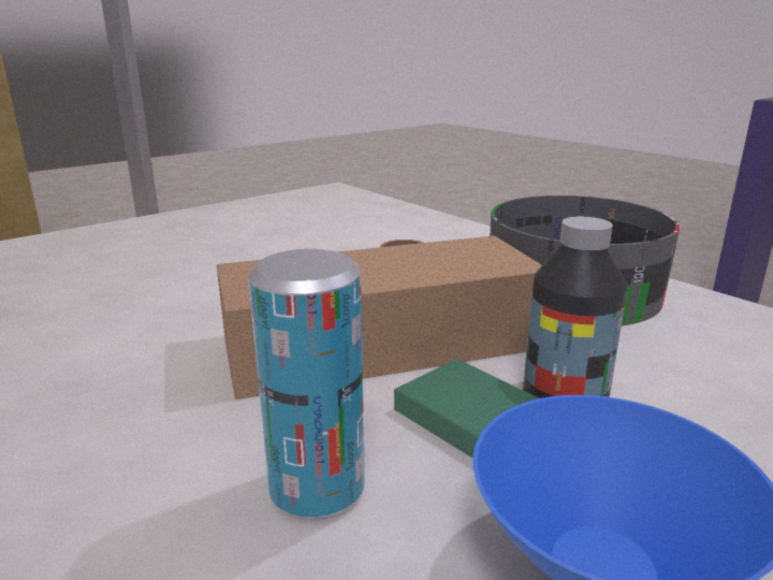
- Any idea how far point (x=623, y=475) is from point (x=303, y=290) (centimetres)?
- approx. 19 cm
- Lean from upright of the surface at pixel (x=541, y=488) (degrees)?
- approx. 39 degrees
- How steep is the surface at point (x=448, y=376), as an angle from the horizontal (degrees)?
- approx. 0 degrees
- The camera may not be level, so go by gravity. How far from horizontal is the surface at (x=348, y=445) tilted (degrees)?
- approx. 90 degrees
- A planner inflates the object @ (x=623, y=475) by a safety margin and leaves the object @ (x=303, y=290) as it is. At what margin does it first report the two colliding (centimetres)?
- approx. 6 cm
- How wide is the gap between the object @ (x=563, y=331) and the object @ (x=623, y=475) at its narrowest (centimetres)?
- approx. 6 cm
